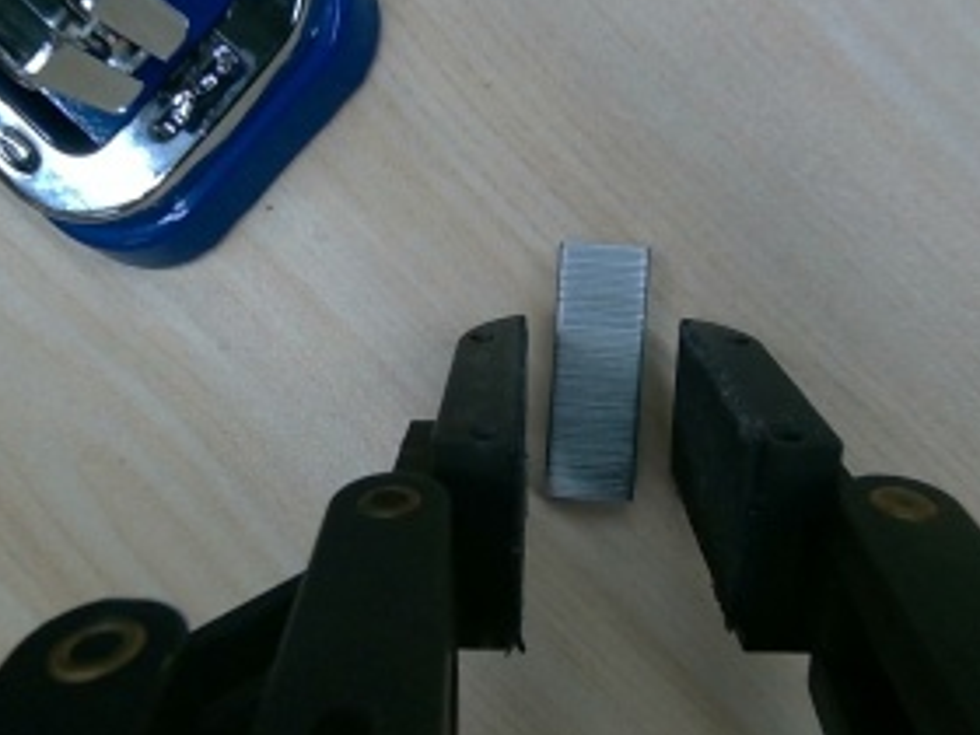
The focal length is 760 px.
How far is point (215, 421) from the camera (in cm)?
12.0
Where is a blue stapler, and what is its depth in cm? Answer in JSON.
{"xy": [134, 50], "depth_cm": 10.0}
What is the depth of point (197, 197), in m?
0.108
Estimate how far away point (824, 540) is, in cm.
7.3
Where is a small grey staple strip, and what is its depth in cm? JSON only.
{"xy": [603, 271], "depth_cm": 11.4}
